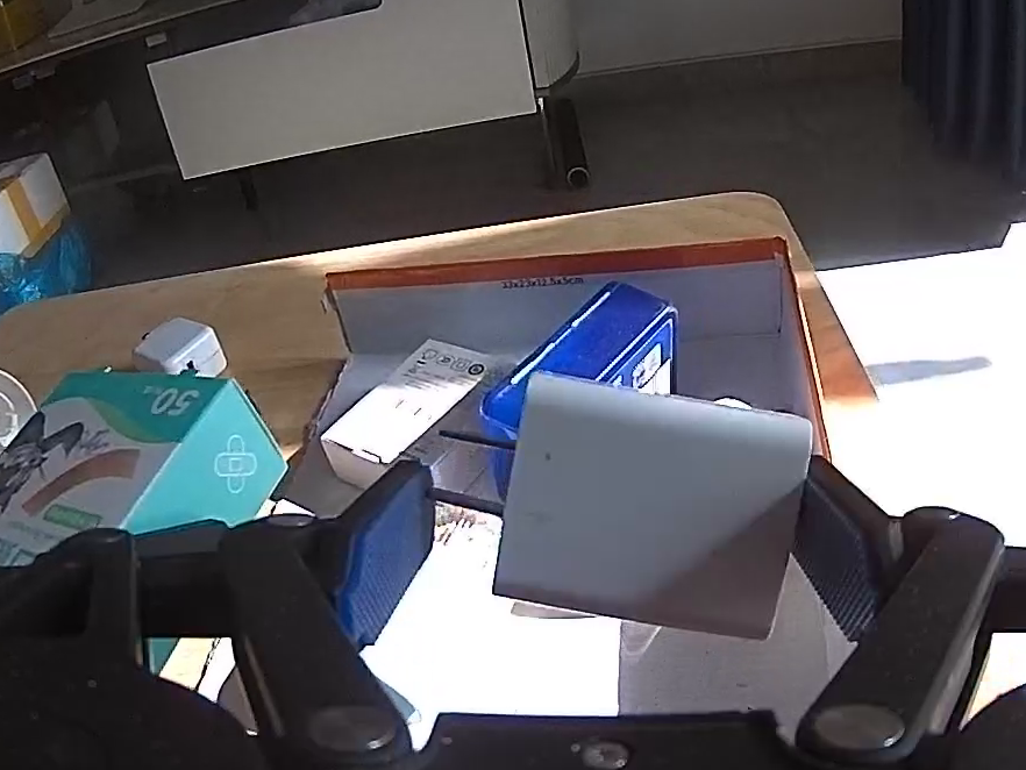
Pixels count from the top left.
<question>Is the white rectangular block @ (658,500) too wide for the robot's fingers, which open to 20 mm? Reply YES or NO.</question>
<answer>YES</answer>
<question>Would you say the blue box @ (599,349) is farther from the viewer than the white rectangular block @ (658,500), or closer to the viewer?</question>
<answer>Farther</answer>
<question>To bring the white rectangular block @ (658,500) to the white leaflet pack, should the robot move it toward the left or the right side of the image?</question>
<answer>Left</answer>
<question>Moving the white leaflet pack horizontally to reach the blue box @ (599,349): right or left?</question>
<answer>Right</answer>
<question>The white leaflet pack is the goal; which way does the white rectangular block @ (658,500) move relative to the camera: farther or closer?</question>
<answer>Farther</answer>
